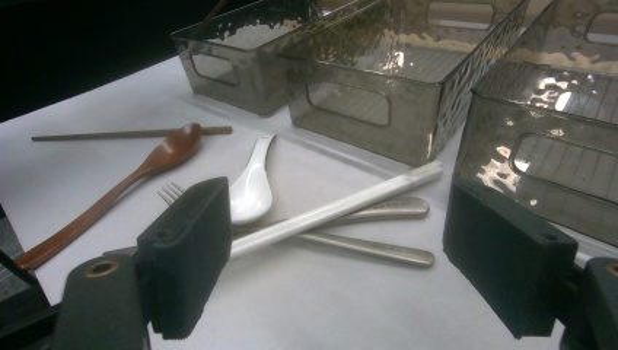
The spot at pixel (547, 37) or the spot at pixel (120, 110), farther from camera?
spot at pixel (120, 110)
From where this photo was taken, how far away is the spot at pixel (139, 184)? (Unit: centimetres) Digits only.
29
If you stretched a string from the spot at pixel (322, 164) straight to the spot at pixel (299, 298), how long would it be? (Unit: centimetres) Digits only.
13
What depth would a depth sensor at the camera report for the spot at pixel (299, 298)? (Unit: centimetres) Digits only.
19
how far away is the spot at pixel (394, 105) from the camera in this shot
(Unit: centimetres) Digits only.
24
Quick check: how far is the spot at pixel (139, 184) from the spot at pixel (51, 94)? (Unit: centimetres) Digits only.
42
